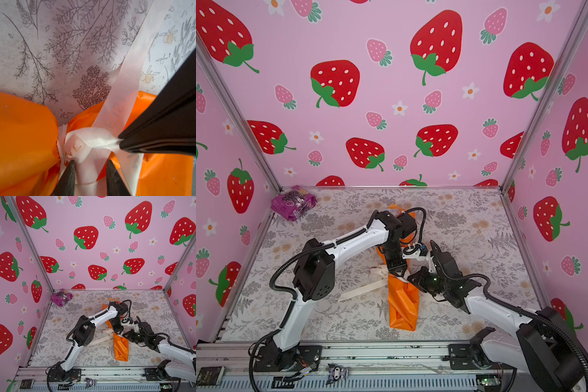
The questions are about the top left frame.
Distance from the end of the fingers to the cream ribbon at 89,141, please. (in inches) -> approximately 1 inch
